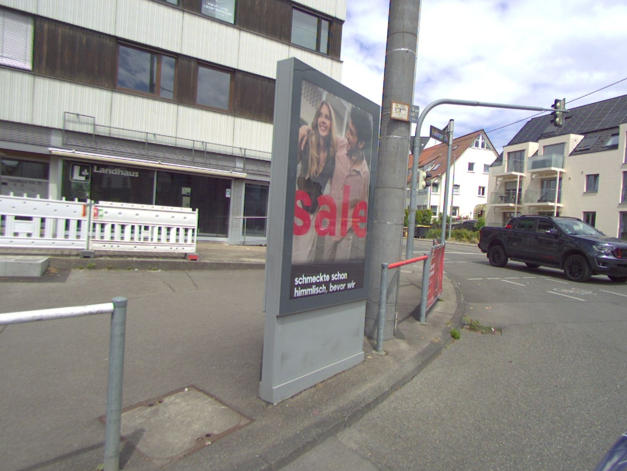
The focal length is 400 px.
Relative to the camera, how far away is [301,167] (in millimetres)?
3245

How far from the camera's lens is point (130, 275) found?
757 centimetres

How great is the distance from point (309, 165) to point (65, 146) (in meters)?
11.5

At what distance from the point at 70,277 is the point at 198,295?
251 cm

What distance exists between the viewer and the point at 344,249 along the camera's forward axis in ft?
12.6

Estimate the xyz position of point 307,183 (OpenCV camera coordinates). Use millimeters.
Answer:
(-51, -411, 3335)

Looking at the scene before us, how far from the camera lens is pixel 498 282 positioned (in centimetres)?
1043

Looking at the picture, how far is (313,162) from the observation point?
338cm

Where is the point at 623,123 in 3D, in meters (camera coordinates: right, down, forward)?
(22.18, -7.72, 29.19)

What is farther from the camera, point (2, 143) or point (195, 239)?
point (2, 143)

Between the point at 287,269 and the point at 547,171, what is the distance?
3679 centimetres

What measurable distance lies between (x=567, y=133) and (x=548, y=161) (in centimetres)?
278

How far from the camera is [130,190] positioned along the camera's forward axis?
2298 centimetres

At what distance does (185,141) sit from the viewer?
45.1 feet

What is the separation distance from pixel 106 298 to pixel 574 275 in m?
11.8

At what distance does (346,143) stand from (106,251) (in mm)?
7272

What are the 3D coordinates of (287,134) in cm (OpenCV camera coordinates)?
(-20, -76, 316)

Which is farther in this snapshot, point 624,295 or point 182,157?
point 182,157

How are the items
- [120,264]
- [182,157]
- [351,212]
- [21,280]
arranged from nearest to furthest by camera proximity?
[351,212], [21,280], [120,264], [182,157]

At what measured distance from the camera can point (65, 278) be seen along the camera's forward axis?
6887 mm

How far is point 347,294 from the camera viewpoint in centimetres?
727

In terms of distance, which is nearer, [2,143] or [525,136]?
[2,143]

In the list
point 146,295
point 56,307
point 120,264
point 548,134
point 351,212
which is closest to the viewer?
point 351,212
